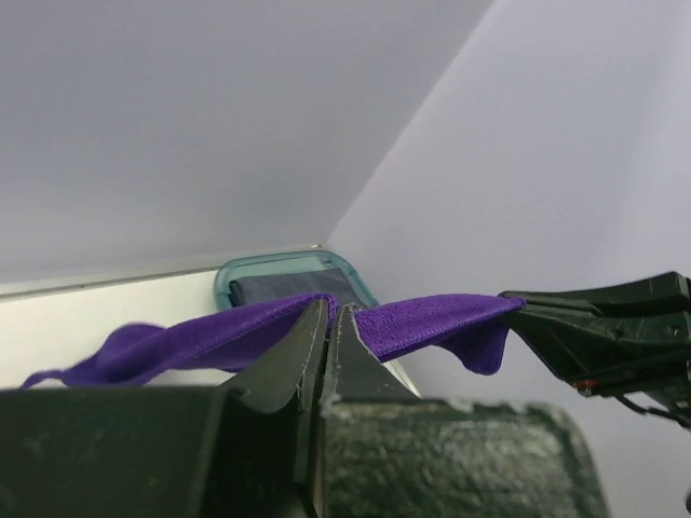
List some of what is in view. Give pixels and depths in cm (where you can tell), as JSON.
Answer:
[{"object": "folded dark blue-grey towel", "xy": [292, 286], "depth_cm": 91.6}, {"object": "purple towel", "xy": [432, 322]}]

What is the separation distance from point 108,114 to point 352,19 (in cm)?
37.7

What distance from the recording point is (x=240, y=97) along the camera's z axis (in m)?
0.64

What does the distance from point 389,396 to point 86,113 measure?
603 millimetres

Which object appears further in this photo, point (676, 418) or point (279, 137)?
point (279, 137)

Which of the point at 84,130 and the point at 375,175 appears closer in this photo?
the point at 84,130

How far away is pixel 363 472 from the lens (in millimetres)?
30

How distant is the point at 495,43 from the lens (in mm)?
816

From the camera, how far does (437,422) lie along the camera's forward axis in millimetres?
32

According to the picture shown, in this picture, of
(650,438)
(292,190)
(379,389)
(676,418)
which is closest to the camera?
(379,389)

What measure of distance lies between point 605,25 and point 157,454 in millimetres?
895

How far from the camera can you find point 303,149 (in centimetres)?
82.3

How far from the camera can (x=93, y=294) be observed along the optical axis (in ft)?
2.42

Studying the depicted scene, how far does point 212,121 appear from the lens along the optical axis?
646 mm

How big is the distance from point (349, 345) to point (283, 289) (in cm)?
80.1

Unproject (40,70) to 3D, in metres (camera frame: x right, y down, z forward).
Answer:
(-0.334, -0.213, 0.462)

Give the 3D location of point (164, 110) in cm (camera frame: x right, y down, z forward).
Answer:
(-24.8, -21.3, 58.5)

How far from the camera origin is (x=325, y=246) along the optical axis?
1.21 metres
